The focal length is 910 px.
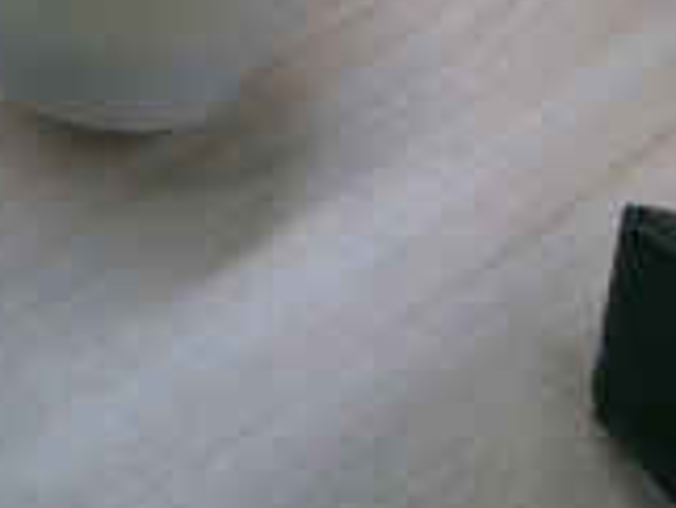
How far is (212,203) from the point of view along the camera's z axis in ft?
0.373

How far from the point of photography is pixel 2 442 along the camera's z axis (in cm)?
9.7

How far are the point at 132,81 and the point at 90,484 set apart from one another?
0.044 meters

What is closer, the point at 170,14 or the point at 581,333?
the point at 170,14

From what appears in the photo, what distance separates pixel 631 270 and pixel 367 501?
36mm

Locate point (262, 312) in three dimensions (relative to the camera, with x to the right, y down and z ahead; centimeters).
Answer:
(-0.9, 0.7, 10.9)

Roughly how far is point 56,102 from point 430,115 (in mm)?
52

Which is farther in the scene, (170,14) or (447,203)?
(447,203)

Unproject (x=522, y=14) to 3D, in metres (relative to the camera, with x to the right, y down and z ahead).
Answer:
(0.025, -0.034, 0.135)

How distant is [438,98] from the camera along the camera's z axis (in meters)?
0.127

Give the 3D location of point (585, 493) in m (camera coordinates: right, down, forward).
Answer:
(0.026, 0.026, 0.107)

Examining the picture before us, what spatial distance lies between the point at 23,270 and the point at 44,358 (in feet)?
0.038

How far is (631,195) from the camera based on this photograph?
125 mm

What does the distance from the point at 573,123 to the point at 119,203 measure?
0.061m

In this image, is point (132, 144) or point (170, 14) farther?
point (132, 144)

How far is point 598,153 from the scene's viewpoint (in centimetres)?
12.7

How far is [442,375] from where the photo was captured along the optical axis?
4.32 inches

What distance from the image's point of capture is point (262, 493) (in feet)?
0.328

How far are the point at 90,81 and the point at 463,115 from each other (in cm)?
5.4

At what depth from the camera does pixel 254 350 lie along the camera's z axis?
4.20 inches

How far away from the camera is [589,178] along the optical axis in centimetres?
12.5
